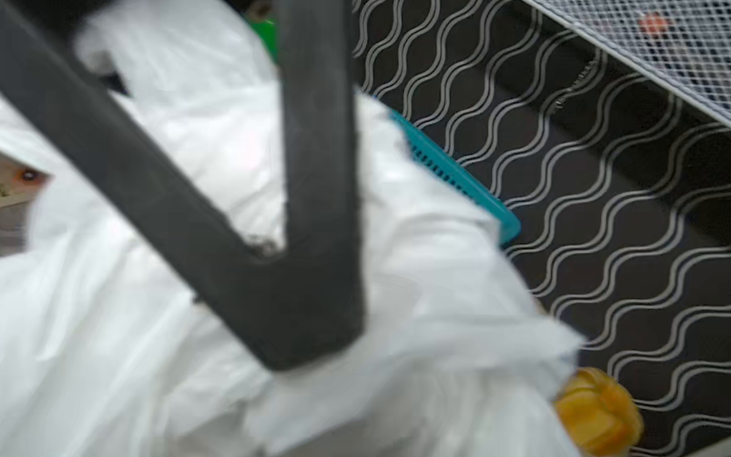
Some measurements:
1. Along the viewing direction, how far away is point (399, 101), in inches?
27 inches
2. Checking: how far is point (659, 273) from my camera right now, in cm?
55 centimetres
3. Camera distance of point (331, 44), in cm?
6 centimetres
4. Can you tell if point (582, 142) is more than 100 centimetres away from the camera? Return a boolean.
false
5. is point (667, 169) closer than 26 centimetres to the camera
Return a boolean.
false
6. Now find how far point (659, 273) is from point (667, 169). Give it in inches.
4 inches
